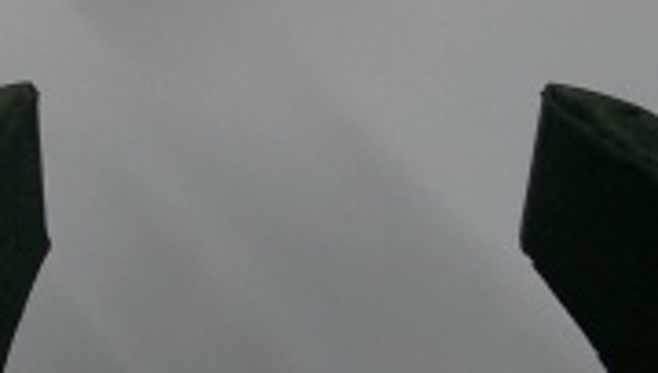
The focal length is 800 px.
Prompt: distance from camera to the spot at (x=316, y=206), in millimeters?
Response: 201 millimeters

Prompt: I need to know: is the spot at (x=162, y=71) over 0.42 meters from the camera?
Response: no

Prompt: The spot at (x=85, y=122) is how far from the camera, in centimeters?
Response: 19.5 centimeters

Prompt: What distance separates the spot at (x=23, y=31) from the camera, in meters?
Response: 0.202 meters

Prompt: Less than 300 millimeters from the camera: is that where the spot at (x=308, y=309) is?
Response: yes

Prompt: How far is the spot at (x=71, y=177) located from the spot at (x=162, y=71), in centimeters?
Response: 3.8 centimeters

